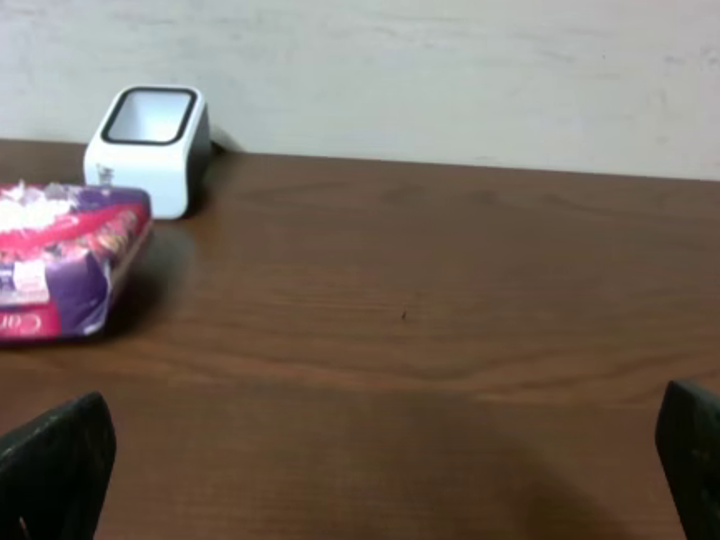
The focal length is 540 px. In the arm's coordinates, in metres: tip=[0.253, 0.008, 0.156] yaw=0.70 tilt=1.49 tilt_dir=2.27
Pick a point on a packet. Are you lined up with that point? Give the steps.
Packet: pixel (7, 268)
Where the gripper would land if lowered straight down: below the picture
Offset right in the picture ~ -0.197 m
Offset up in the picture ~ 0.175 m
Picture right, in the arm's axes = (cos(yaw), sin(yaw)) = (cos(0.70), sin(0.70)) = (0.765, 0.644)
Picture up, in the arm's axes = (-sin(yaw), cos(yaw)) = (-0.644, 0.765)
Move = offset right * picture right + offset up * picture up = -0.197 * (0.765, 0.644) + 0.175 * (-0.644, 0.765) = (-0.263, 0.007) m
Goal = tip + move = (0.253, 0.008) + (-0.263, 0.007) = (-0.010, 0.015) m
Distance to move = sqrt((-0.263)**2 + 0.007**2) = 0.263 m
Lined up (within 0.02 m)? 0.263 >= 0.02, so no
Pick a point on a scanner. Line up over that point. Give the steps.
Scanner: pixel (148, 147)
Where the gripper would land if lowered straight down: below the picture
Offset right in the picture ~ -0.192 m
Offset up in the picture ~ 0.364 m
Picture right, in the arm's axes = (cos(yaw), sin(yaw)) = (cos(0.70), sin(0.70)) = (0.765, 0.644)
Picture up, in the arm's axes = (-sin(yaw), cos(yaw)) = (-0.644, 0.765)
Move = offset right * picture right + offset up * picture up = -0.192 * (0.765, 0.644) + 0.364 * (-0.644, 0.765) = (-0.381, 0.155) m
Goal = tip + move = (0.253, 0.008) + (-0.381, 0.155) = (-0.128, 0.163) m
Distance to move = sqrt((-0.381)**2 + 0.155**2) = 0.411 m
Already lined up (within 0.02 m)? 0.411 >= 0.02, so no
